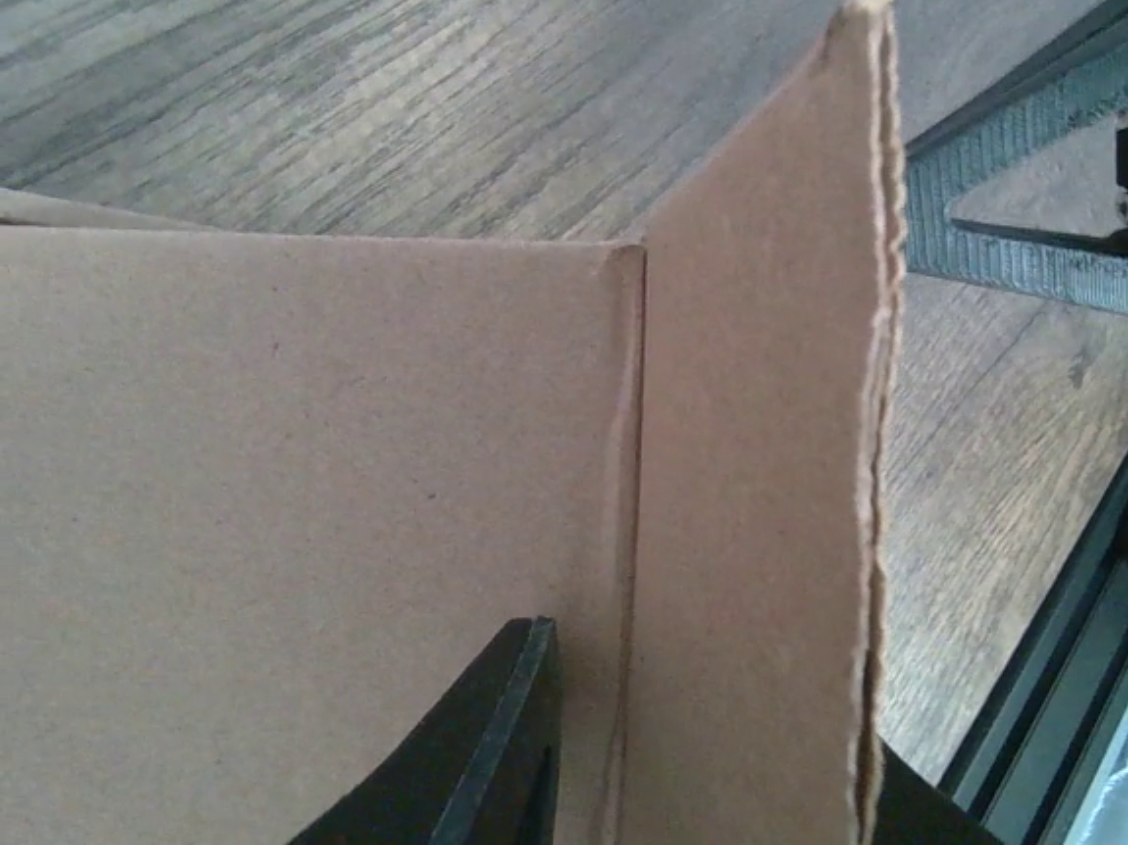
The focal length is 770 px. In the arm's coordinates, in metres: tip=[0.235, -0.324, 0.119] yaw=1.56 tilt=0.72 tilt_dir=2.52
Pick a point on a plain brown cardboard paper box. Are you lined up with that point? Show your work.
Plain brown cardboard paper box: at (299, 461)
Going straight down, the gripper lands at: (583, 635)
Offset right in the image ≈ -0.038 m
Offset up in the image ≈ 0.026 m
Image right, in the arm's axes = (cos(yaw), sin(yaw)) = (cos(1.56), sin(1.56)) = (0.011, 1.000)
Image up, in the arm's axes = (-sin(yaw), cos(yaw)) = (-1.000, 0.011)
Move = offset right · image right + offset up · image up = -0.038 · (0.011, 1.000) + 0.026 · (-1.000, 0.011) = (-0.026, -0.038) m
Goal = tip + move = (0.235, -0.324) + (-0.026, -0.038) = (0.209, -0.362) m
Length of the move = √((-0.026)² + (-0.038)²) = 0.046 m
Lined up (within 0.02 m)? 0.046 ≥ 0.02, so no
